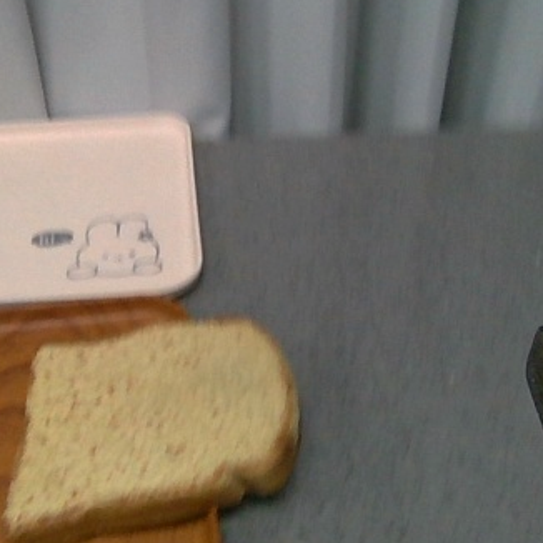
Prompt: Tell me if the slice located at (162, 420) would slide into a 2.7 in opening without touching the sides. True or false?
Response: false

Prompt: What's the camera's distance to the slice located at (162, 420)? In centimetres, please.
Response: around 33.1 cm

